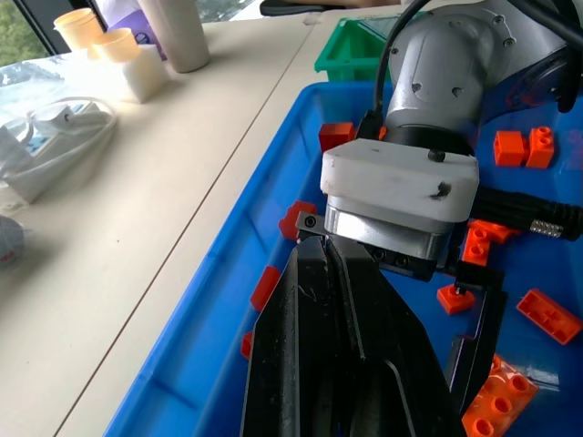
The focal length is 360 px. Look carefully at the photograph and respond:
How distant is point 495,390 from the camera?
0.183 meters

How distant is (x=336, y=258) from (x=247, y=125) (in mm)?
391

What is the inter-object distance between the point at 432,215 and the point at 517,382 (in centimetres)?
13.2

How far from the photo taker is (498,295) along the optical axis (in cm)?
14.2

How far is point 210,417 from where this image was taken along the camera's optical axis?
8.25 inches

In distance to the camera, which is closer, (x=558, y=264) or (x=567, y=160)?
(x=558, y=264)

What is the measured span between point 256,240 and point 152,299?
0.103 m

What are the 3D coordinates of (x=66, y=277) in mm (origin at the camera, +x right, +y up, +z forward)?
(-207, -53, 328)

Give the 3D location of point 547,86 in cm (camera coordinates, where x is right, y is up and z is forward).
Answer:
(12.6, 6.6, 17.5)

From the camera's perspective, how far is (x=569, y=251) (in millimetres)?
235

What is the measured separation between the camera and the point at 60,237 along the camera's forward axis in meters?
0.371

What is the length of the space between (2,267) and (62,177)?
0.124 metres

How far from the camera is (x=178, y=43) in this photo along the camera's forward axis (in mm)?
551

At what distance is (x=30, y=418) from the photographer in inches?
9.45

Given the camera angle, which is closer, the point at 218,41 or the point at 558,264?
the point at 558,264

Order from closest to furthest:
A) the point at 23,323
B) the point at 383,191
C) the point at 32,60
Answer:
the point at 383,191, the point at 23,323, the point at 32,60

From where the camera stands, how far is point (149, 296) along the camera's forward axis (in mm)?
292

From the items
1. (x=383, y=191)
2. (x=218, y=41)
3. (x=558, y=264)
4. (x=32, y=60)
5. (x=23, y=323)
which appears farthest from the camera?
(x=218, y=41)

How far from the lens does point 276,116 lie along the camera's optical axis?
0.441 meters

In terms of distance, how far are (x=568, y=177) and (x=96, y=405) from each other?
1.202ft

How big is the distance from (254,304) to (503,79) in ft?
0.648

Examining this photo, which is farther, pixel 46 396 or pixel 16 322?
pixel 16 322

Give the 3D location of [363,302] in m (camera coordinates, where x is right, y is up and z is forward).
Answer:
(0.013, -0.015, 0.065)
